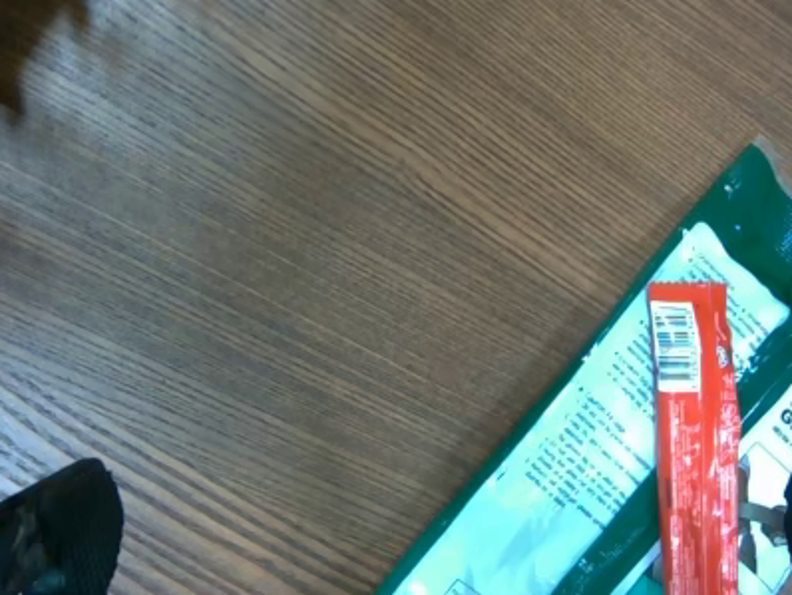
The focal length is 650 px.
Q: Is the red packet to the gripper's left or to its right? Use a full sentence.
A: With respect to the fingers, the red packet is located on the right.
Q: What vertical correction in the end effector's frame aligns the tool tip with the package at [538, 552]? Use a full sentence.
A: The up/down move of the end effector in its own frame that lines it up with the package at [538, 552] is 0.122 m down.
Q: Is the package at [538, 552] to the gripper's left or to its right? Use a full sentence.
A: With respect to the fingers, the package at [538, 552] is located on the right.
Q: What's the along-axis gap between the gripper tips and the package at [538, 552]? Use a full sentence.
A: The fingertips would draw even with the package at [538, 552] after a forward move of 0.092 m.
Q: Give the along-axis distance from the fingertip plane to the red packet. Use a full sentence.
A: To be level with the red packet, the gripper must still advance 0.113 m.
